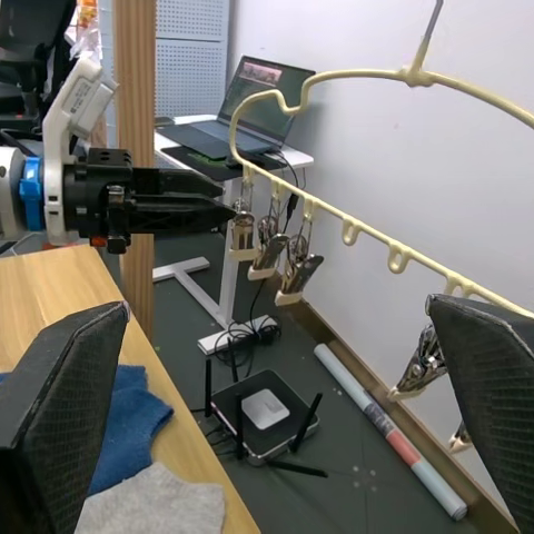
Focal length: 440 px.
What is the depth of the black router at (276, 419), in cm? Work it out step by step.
Real size ~ 29.2 cm
Edges: (205, 407), (317, 427)
Size in the image = sqrt((317 - 205)**2 + (427 - 407)**2) = 114 px
Distance = focal length * real size / size in the image = 440 * 29.2 / 114 = 112.7 cm
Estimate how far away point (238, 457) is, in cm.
103.4
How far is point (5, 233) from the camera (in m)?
0.275
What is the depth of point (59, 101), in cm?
25.8
